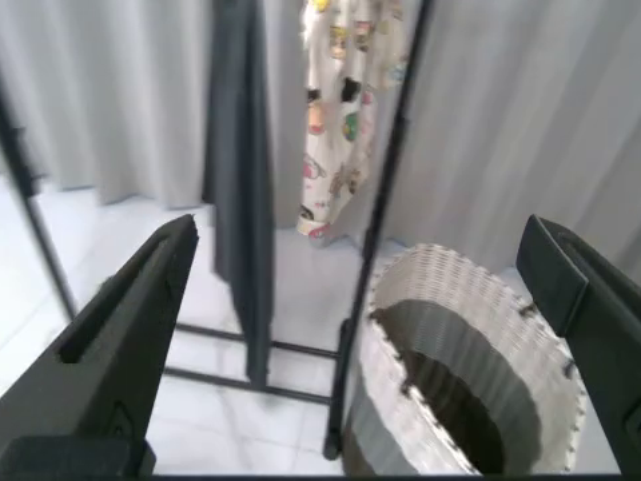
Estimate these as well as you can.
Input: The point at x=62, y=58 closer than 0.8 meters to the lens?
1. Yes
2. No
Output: 2
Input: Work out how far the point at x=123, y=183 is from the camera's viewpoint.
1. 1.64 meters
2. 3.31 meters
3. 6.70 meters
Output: 1
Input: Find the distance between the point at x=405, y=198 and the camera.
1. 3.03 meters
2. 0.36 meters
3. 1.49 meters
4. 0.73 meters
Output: 3
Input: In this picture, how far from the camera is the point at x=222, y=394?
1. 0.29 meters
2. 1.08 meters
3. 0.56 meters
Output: 2
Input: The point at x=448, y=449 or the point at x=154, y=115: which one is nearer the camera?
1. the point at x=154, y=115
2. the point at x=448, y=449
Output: 2
